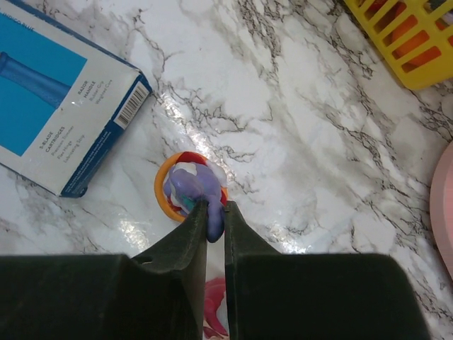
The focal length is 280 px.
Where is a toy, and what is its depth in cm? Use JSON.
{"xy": [187, 178], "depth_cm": 15.7}
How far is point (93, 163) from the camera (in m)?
0.216
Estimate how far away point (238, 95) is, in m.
0.251
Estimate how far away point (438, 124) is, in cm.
25.8
